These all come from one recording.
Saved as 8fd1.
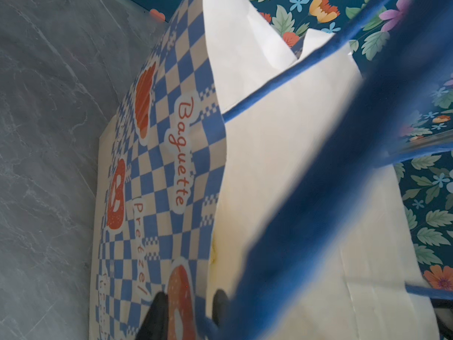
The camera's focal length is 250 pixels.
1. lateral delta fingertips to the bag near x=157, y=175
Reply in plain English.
Roughly 1.8 cm left for the bag near x=157, y=175.
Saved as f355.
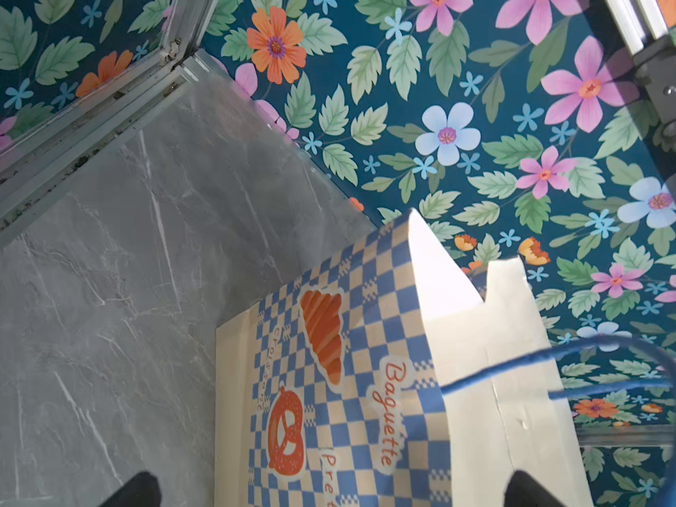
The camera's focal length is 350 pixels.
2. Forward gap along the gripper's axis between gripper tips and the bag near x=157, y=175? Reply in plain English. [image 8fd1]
I'd say 5.7 cm.
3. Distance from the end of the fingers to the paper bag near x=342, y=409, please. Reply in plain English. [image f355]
11.1 cm, roughly.
